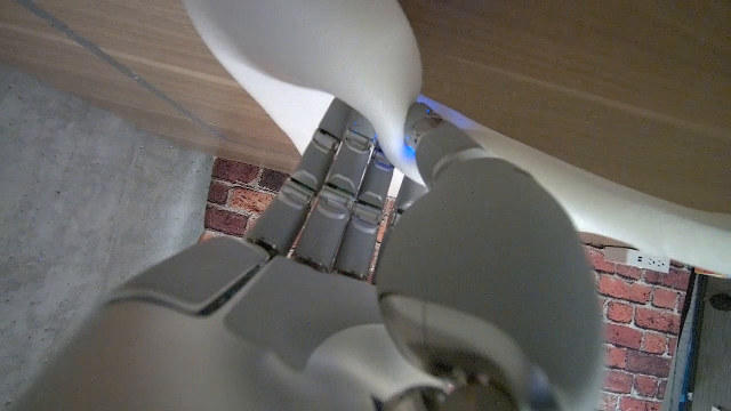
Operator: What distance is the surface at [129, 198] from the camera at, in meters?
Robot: I'd say 0.557 meters.
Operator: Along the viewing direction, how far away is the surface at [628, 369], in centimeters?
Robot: About 82.4 centimeters from the camera.
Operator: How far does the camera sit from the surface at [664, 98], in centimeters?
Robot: That's 14.6 centimeters.
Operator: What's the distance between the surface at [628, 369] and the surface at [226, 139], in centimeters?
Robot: It comes to 130.9 centimeters.
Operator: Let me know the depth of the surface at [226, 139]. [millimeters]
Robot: Close to 483 millimeters.
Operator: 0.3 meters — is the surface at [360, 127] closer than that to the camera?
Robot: Yes
